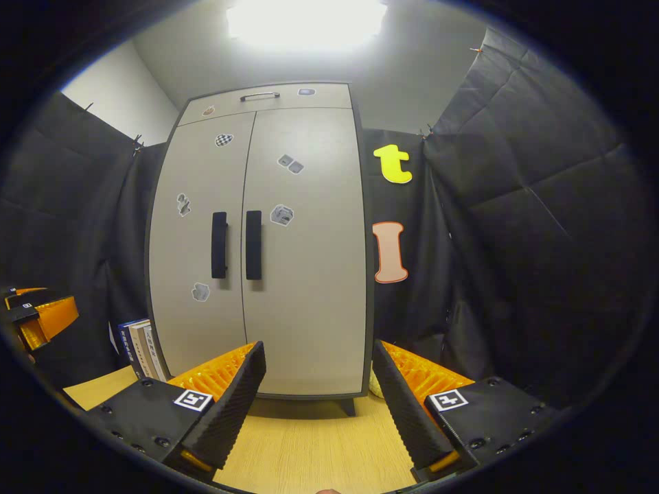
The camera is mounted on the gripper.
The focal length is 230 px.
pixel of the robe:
Not in this picture.
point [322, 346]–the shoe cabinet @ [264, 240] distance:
27.4 centimetres.
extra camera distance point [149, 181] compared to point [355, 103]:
46.2 centimetres.
